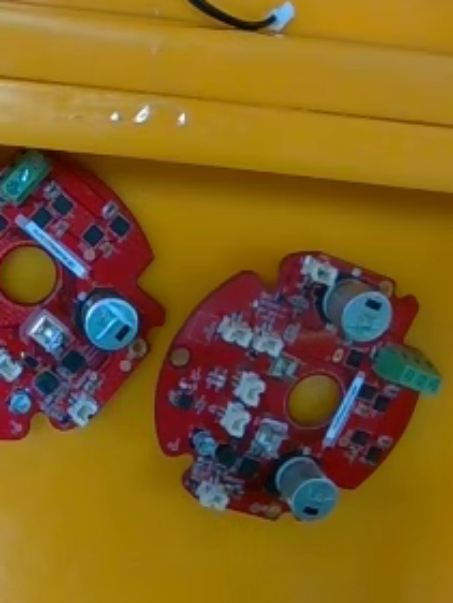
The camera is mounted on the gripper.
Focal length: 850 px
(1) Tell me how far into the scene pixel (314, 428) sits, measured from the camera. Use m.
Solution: 0.290 m from the camera.
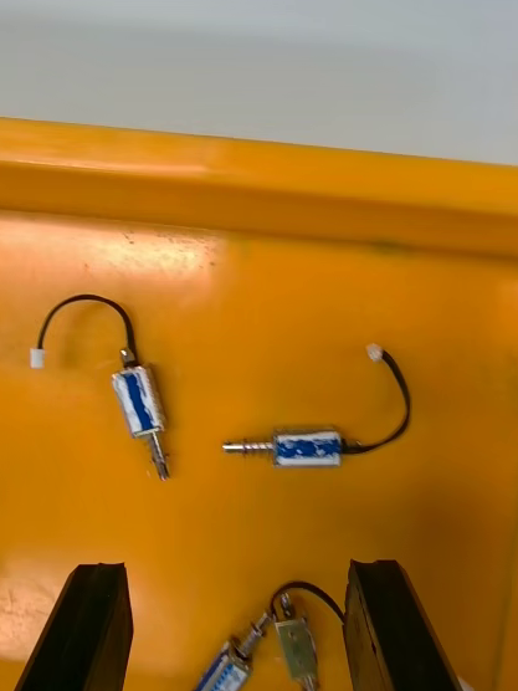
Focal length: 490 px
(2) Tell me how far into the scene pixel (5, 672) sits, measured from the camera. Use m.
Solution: 0.235 m from the camera.
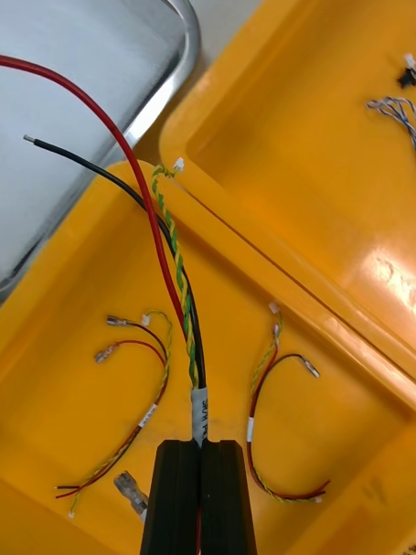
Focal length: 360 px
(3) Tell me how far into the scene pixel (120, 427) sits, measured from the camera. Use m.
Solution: 0.303 m from the camera.
